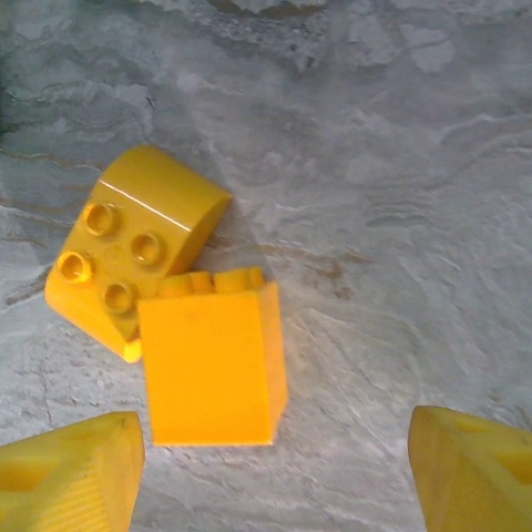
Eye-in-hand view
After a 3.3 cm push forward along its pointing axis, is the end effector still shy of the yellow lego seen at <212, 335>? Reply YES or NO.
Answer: NO
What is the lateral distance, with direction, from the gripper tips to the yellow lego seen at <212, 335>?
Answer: 0.016 m to the left
